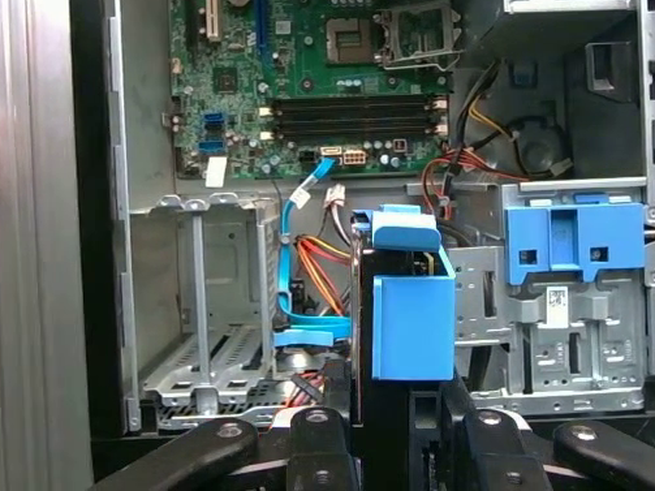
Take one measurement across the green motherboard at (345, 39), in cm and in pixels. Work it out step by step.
Physical size ~ 24.6 cm
Edges: (170, 40), (454, 39)
Apparent size = sqrt((454 - 170)**2 + (40 - 39)**2) = 284 px
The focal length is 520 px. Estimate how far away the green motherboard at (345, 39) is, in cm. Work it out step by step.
Depth = focal length * physical size / apparent size = 520 * 24.6 / 284 = 45.0 cm
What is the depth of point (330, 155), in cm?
44.9
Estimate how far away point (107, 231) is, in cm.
29.7
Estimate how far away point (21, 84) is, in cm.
46.8
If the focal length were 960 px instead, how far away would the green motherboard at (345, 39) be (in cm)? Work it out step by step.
Depth = focal length * physical size / apparent size = 960 * 24.6 / 284 = 83.2 cm
